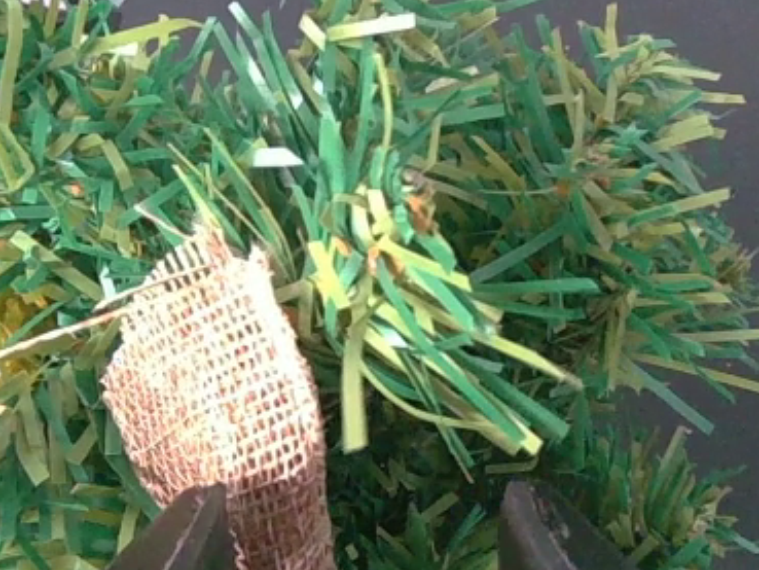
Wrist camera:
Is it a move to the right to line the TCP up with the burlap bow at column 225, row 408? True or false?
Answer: False.
